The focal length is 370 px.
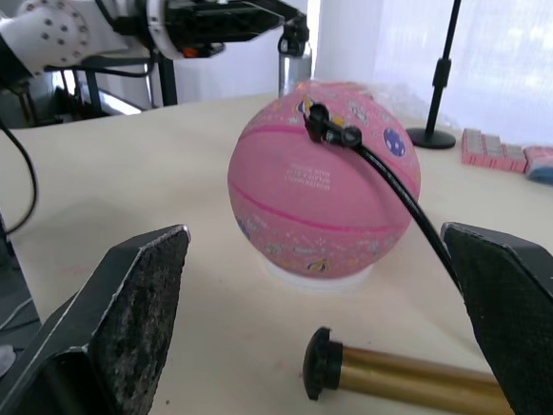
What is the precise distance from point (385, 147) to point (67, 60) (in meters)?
0.283

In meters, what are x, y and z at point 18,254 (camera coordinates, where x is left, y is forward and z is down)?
(0.260, 0.372, 0.047)

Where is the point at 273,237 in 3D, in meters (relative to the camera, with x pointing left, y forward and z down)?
(0.002, 0.297, 0.024)

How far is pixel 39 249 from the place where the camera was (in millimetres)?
378

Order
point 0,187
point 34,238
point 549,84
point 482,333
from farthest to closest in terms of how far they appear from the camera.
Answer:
point 549,84 → point 0,187 → point 34,238 → point 482,333

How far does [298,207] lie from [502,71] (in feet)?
2.252

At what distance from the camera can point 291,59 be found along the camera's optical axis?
0.874 m

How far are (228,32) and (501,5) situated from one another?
665mm

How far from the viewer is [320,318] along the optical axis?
0.306 meters

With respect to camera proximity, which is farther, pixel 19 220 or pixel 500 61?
pixel 500 61

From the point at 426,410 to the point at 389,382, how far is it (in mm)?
32

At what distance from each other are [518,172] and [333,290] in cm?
43.4

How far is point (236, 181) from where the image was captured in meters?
0.310

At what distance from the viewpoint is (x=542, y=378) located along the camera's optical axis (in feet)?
0.210

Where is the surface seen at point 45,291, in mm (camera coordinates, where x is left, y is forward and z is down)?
(204, 326, 74)

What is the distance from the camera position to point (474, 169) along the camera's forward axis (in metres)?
0.588

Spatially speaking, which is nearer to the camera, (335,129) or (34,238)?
(335,129)

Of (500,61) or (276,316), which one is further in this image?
(500,61)

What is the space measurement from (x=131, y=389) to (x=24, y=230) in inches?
16.81

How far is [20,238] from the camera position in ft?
1.300

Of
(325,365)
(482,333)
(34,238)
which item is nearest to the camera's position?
(482,333)

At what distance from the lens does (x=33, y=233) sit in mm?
403

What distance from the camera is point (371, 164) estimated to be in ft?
0.822
